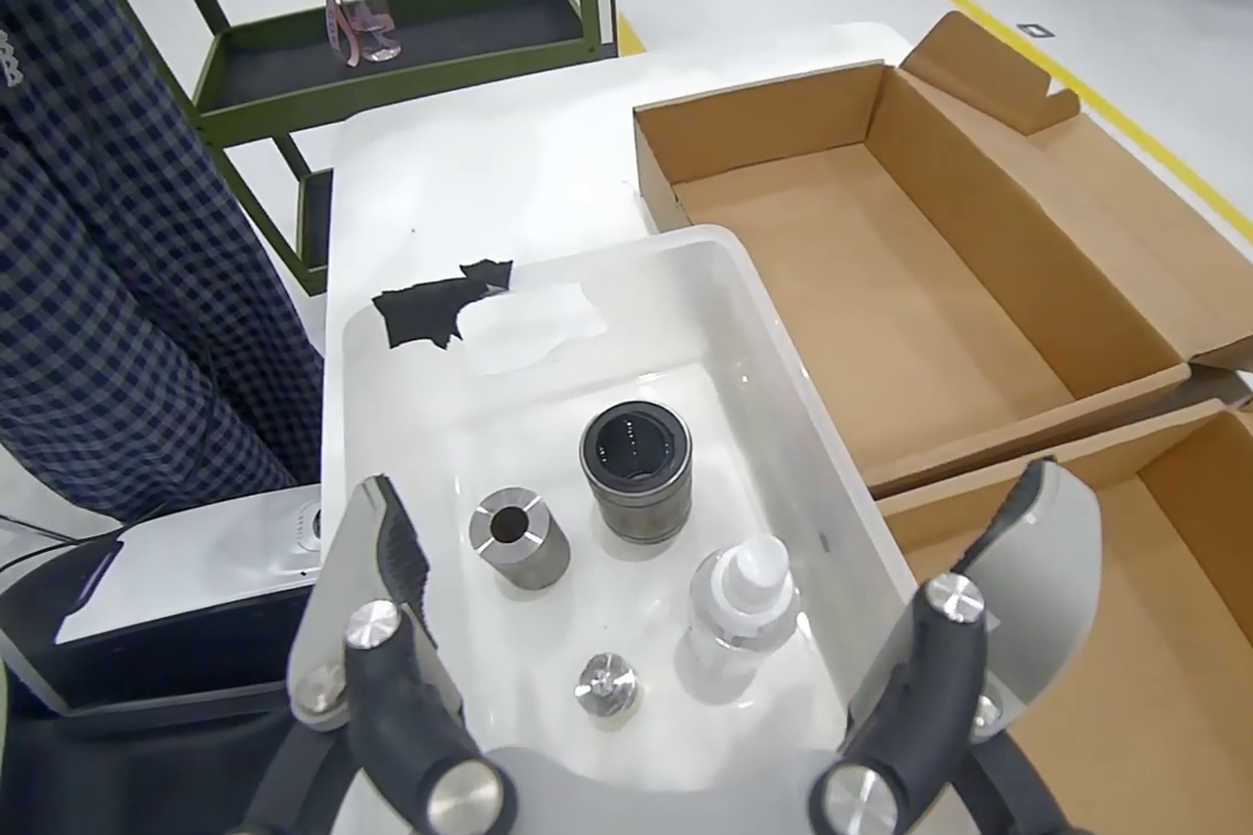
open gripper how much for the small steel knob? ~26 mm
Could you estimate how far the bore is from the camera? ~258 mm
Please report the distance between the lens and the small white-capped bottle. ~157 mm
